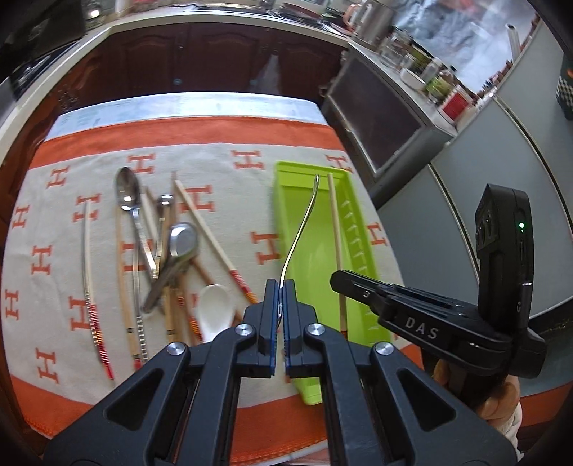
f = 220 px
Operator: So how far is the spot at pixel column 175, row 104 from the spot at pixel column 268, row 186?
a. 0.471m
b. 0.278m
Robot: b
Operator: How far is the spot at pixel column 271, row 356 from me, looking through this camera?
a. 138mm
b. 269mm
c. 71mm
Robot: c
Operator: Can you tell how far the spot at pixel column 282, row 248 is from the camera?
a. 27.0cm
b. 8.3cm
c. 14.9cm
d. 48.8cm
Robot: a
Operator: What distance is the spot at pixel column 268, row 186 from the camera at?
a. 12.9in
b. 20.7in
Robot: a
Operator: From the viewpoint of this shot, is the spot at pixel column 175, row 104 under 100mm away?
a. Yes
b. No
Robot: b
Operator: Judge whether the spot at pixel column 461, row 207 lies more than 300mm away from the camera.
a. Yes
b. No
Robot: a
